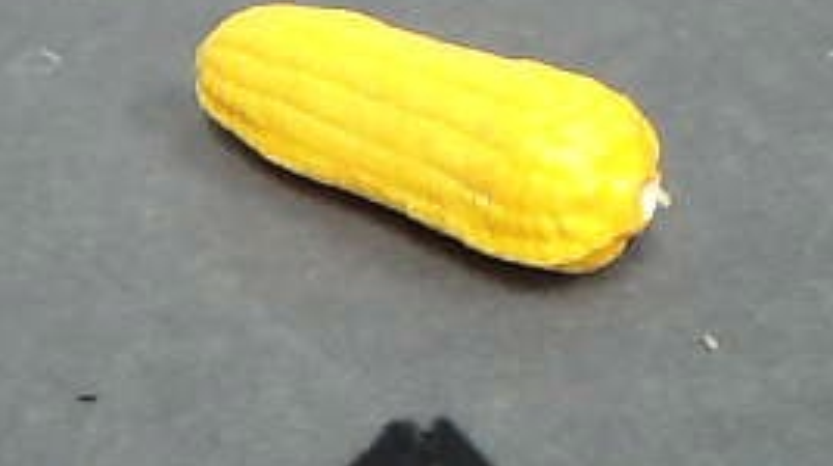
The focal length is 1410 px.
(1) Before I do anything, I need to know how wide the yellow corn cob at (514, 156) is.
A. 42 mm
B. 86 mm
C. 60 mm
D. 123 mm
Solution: A
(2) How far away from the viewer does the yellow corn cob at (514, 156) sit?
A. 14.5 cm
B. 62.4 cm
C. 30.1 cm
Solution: C
